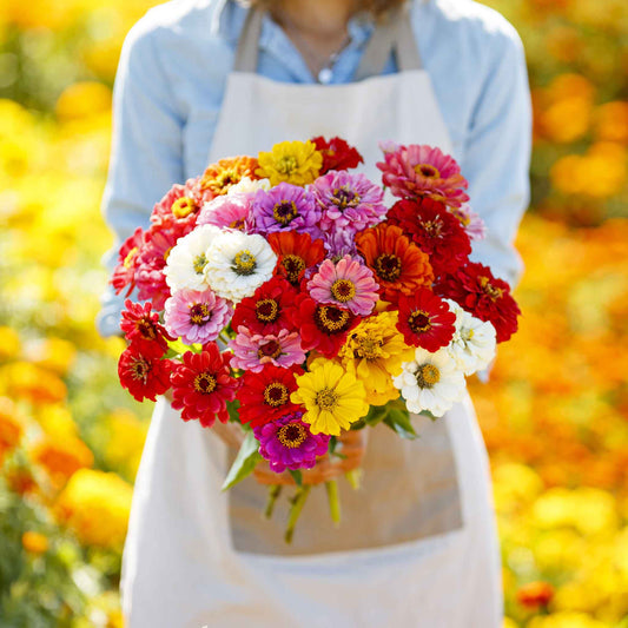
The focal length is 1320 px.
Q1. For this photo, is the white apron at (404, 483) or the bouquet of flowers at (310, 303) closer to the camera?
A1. The bouquet of flowers.

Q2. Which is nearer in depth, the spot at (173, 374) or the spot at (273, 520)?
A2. The spot at (173, 374).

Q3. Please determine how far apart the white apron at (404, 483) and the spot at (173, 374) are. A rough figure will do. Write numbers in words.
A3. Forty-one centimetres.

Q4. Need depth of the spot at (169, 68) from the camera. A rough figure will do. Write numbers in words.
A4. One hundred thirty-six centimetres.

